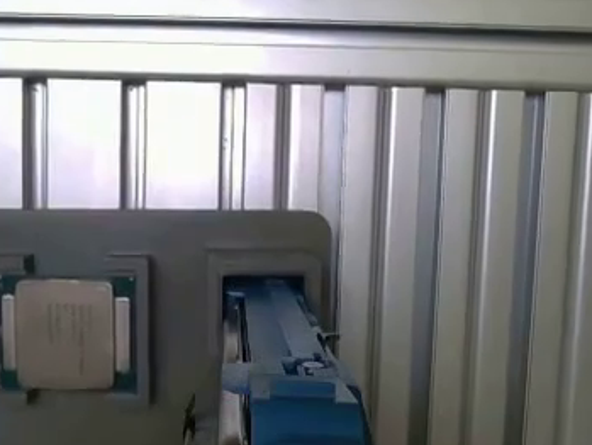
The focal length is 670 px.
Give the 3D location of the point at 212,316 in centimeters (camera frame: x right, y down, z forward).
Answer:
(-3.0, 3.4, 23.8)

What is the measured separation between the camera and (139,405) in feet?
0.84

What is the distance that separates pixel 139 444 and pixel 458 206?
16.0 centimetres

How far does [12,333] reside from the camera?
0.24 m

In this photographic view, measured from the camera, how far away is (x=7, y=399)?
0.815ft

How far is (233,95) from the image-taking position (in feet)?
0.86

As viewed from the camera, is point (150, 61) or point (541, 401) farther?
point (541, 401)

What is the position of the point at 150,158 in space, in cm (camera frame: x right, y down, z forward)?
(-5.8, -2.5, 26.0)

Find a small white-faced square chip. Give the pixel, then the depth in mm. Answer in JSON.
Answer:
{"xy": [68, 337], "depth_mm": 240}

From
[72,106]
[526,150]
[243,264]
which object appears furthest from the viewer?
[526,150]

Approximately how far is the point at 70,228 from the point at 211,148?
0.06 meters

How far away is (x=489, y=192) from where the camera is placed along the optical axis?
0.28 metres

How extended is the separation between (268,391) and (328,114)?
171 millimetres

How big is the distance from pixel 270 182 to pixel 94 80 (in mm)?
81

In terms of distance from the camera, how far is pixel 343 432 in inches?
4.26

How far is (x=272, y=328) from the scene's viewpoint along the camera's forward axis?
0.543ft

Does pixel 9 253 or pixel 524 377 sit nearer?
pixel 9 253

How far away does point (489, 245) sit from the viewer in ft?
0.91
